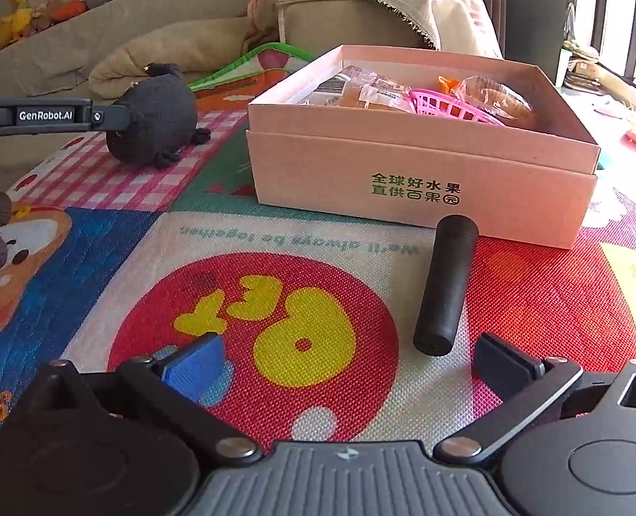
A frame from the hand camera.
Judge whether the pink box @ (x=415, y=170) lies more than 500 millimeters away from the camera.
[a] Yes
[b] No
b

Of the two, the black stick @ (x=444, y=280) and point (x=569, y=15), which one is farther back?
[a] point (x=569, y=15)
[b] the black stick @ (x=444, y=280)
a

What's the depth of point (x=95, y=321) in this frame?
[a] 180 millimeters
[b] 93 millimeters
a

Need the camera-distance difference: point (x=590, y=220) minus point (x=580, y=132).
[a] 17 millimeters
[b] 35 millimeters
b

